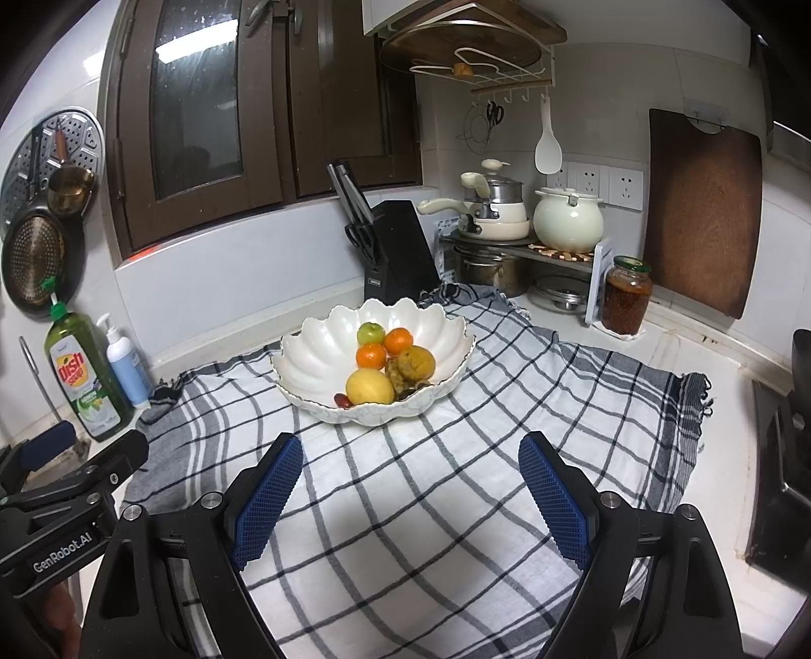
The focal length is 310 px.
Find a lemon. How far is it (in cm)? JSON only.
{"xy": [367, 385], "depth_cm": 36.8}
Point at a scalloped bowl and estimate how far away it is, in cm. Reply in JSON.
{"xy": [314, 364], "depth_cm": 48.1}
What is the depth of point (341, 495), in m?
0.295
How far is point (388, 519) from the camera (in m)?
0.270
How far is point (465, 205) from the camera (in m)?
0.609
